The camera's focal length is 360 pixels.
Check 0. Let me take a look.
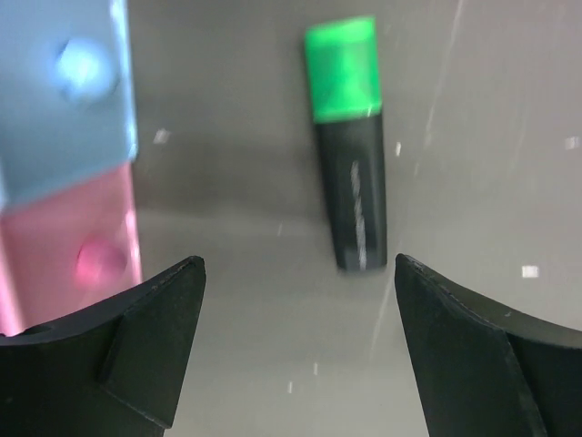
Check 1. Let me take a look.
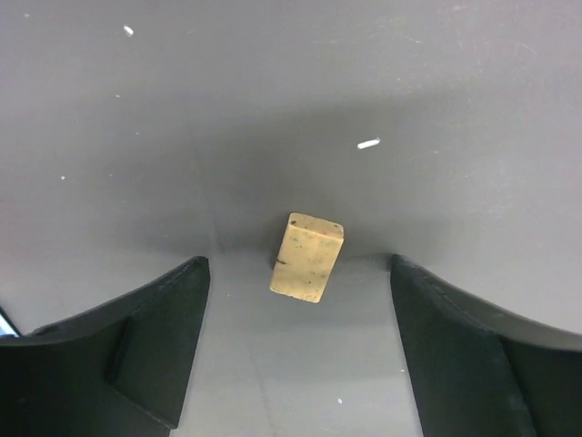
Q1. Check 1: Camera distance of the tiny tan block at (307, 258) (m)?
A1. Somewhere near 0.139 m.

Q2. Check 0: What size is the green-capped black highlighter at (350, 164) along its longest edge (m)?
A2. around 0.102 m

